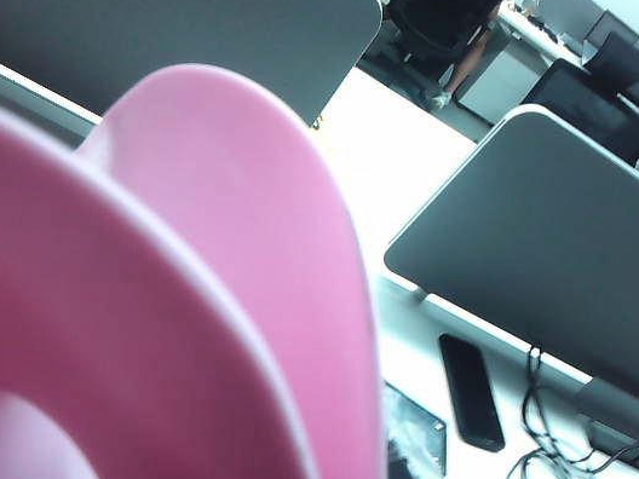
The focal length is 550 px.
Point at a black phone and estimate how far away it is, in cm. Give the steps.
Pixel: (472, 391)
Edges: (455, 337), (484, 449)
Size in the image = sqrt((484 - 455)**2 + (449 - 337)**2) = 116 px
True size ~ 16.6 cm
Depth = focal length * true size / size in the image = 550 * 16.6 / 116 = 78.7 cm
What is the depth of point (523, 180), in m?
0.731
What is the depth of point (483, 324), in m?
0.924
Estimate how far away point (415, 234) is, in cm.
79.5
